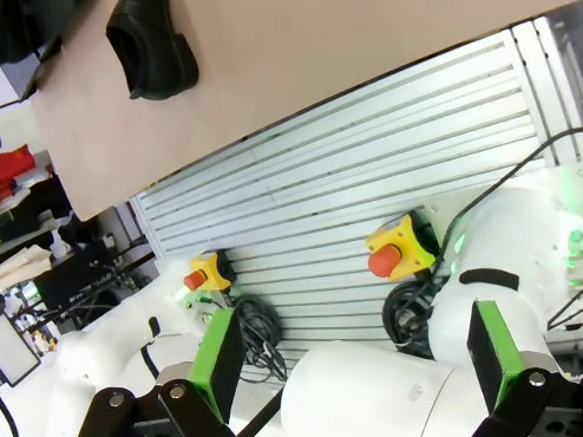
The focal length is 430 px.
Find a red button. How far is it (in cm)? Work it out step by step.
Location: (381, 261)
Edge pixels: (372, 272), (396, 248)
Size in pixels = √((396 - 372)² + (272 - 248)²) = 34 px
Actual size ≈ 4.8 cm
Depth = focal length × actual size / size in pixels = 430 × 4.8 / 34 = 60.7 cm
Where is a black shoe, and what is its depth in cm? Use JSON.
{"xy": [156, 57], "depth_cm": 49.3}
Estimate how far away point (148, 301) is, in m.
0.890
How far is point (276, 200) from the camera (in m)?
0.775
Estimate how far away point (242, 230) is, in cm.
86.0
